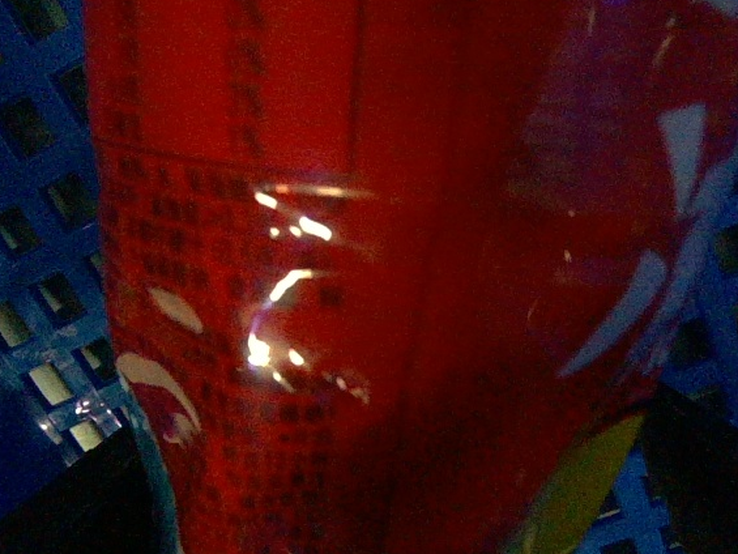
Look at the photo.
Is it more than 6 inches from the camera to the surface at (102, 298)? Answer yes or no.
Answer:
no
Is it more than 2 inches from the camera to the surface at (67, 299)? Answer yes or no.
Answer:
yes
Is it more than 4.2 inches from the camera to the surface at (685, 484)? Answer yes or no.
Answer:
no
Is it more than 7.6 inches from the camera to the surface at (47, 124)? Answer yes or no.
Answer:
no
